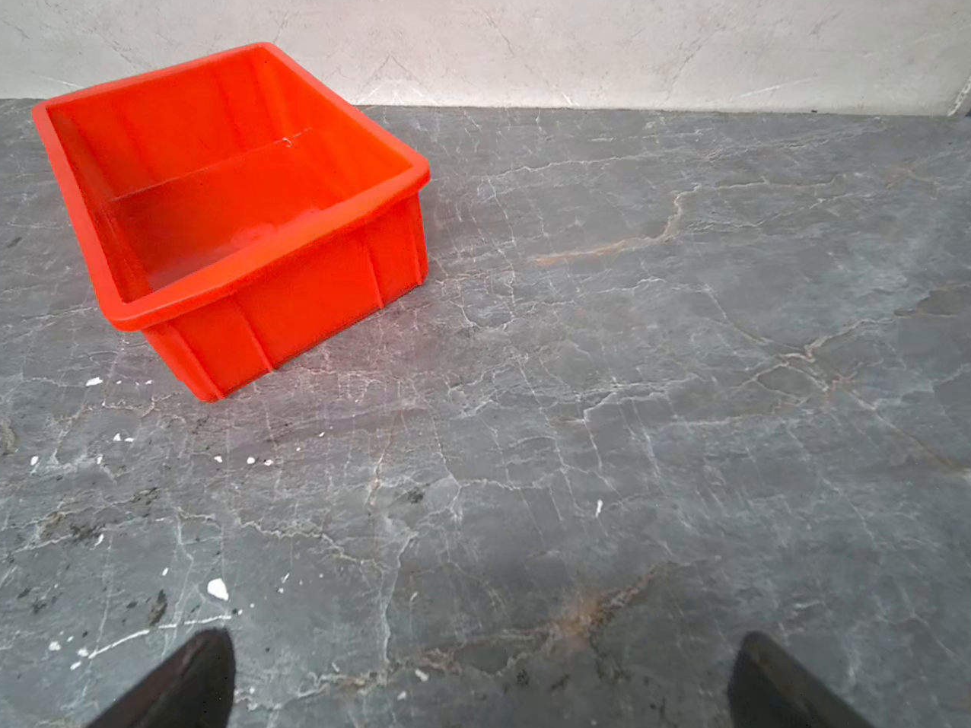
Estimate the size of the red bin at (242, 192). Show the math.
True size ≈ 12.9 cm
Opposite edges: (87, 266), (413, 150)
Size in the image = √((413 - 87)² + (266 - 150)²) = 346 px
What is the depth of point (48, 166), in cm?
34.8
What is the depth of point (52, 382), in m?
0.230
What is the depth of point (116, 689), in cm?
15.5
